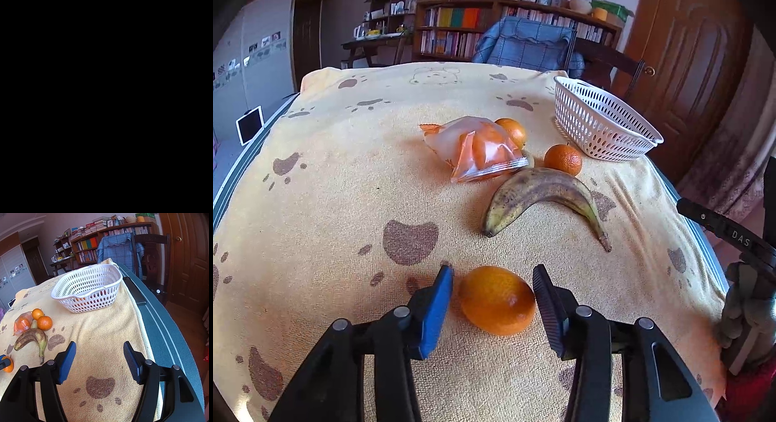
The basket wall at (87, 303) — depth? 0.202 m.
What's the distance from my viewpoint to point (57, 314)? 0.258 m.
Please verify whether the lens is less than 2 m from the chair at (132, 249). Yes.
What's the extra depth of point (172, 290) beyond point (144, 369)? 1.056 m.
Point (31, 279) and point (87, 349): which of them is farther from the lens? Point (31, 279).
If you measured straight from point (87, 349) to the basket wall at (87, 303) with a ruler, what would you get? 0.094 m.
Find out if point (120, 382) is farther than 0.3 m from the camera No.
